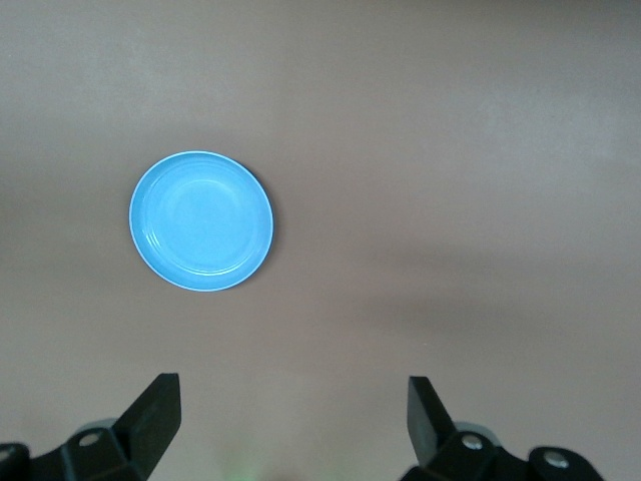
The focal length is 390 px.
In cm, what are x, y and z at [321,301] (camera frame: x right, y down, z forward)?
(-0.3, 9.0, 59.3)

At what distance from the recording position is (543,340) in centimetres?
61.5

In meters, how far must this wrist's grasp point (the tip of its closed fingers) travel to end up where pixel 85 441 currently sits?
0.081

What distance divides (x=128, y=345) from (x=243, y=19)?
504 mm

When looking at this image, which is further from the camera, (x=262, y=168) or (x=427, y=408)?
(x=262, y=168)

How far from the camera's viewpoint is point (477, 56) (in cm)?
52.3

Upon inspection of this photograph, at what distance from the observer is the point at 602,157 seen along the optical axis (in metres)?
0.557

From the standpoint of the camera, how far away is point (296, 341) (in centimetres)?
60.7

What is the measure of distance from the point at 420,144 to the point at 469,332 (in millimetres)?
302

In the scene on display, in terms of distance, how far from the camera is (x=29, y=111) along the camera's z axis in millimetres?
520

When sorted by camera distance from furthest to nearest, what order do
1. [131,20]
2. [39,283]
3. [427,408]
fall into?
[39,283] > [131,20] > [427,408]

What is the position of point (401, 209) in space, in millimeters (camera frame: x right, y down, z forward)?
(114, -47, 566)

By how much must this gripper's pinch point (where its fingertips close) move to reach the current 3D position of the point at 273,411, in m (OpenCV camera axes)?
(-0.070, 0.218, 0.470)

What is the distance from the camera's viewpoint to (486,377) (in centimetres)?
62.8

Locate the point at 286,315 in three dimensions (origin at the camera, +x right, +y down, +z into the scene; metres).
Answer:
(-0.055, 0.112, 0.596)

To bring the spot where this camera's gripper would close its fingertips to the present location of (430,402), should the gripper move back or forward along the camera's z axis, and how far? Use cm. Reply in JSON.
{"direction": "back", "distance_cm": 3.9}

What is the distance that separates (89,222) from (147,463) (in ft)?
1.731

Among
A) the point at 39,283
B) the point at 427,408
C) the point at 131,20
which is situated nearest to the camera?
the point at 427,408

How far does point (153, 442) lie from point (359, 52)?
516 millimetres

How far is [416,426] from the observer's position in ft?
0.438

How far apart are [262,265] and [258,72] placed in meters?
0.268

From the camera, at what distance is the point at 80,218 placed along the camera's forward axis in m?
0.554

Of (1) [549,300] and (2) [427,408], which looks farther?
(1) [549,300]

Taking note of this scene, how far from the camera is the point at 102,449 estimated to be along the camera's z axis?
102mm

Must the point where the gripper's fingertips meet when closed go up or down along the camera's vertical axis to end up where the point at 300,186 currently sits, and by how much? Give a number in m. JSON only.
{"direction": "up", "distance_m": 0.138}

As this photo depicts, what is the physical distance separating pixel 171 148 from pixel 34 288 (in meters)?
0.300

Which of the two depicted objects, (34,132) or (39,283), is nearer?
(34,132)
